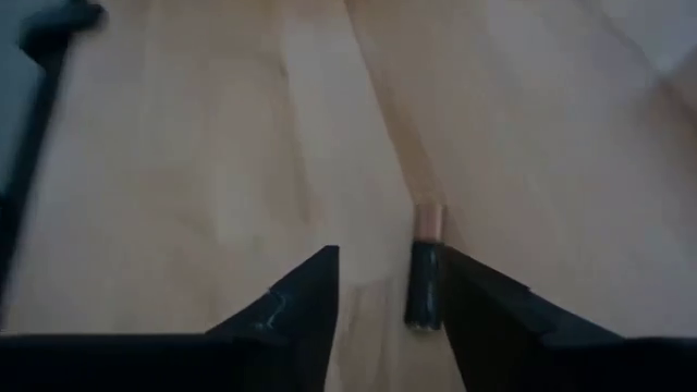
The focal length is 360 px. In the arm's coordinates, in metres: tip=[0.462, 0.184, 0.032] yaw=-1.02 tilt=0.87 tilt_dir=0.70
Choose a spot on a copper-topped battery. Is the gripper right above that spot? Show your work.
Copper-topped battery: at (429, 211)
Going straight down, the gripper lands at: (395, 290)
Gap right in the image ≈ 0.016 m
Gap up in the image ≈ 0.034 m
Image right, in the arm's axes = (cos(yaw), sin(yaw)) = (cos(-1.02), sin(-1.02)) = (0.523, -0.852)
Image up, in the arm's axes = (-sin(yaw), cos(yaw)) = (0.852, 0.523)
Move = gap right × image right + gap up × image up = 0.016 × (0.523, -0.852) + 0.034 × (0.852, 0.523) = (0.037, 0.004) m
Target = tip + move = (0.462, 0.184) + (0.037, 0.004) = (0.499, 0.188) m
Length of the move = √(0.037² + 0.004²) = 0.037 m
Lined up (within 0.02 m)? 0.037 ≥ 0.02, so no
